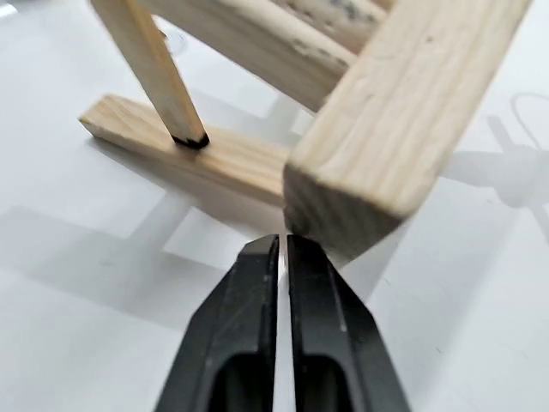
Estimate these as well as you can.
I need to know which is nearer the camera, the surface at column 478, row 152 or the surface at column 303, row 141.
surface at column 303, row 141

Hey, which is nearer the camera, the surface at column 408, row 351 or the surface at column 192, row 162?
surface at column 408, row 351

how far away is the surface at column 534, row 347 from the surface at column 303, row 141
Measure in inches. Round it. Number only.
8

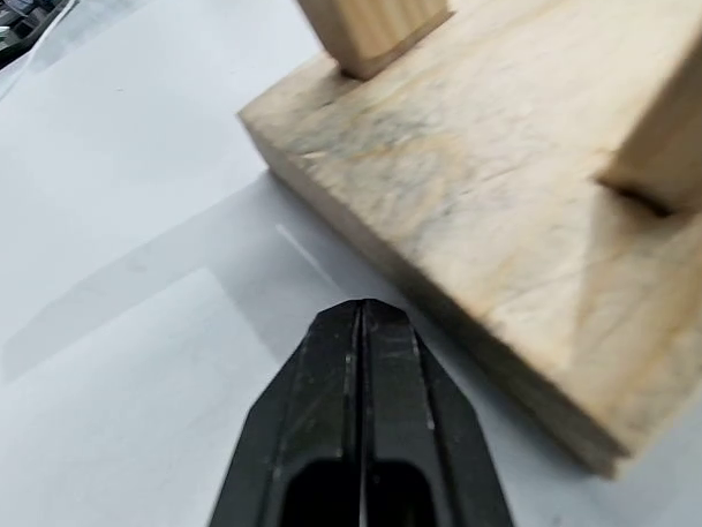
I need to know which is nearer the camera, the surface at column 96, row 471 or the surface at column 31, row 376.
surface at column 96, row 471

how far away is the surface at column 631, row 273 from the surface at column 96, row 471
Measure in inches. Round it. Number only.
5

